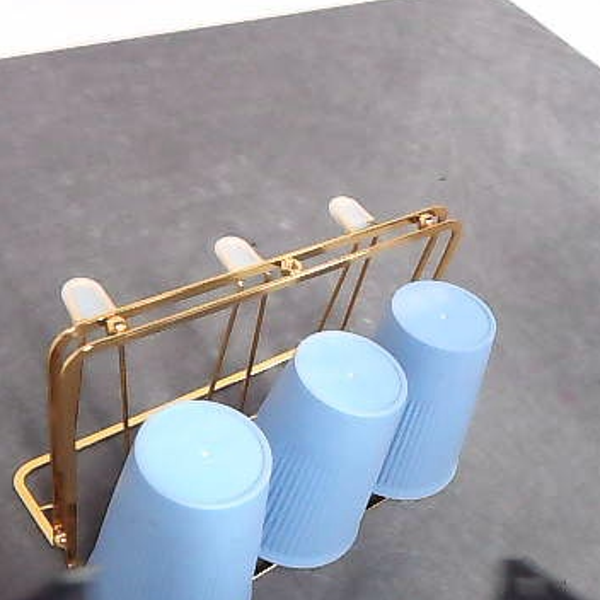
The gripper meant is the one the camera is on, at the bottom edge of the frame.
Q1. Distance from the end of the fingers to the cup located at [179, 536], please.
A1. about 0.19m

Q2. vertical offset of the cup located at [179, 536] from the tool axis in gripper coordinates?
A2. down: 0.09m

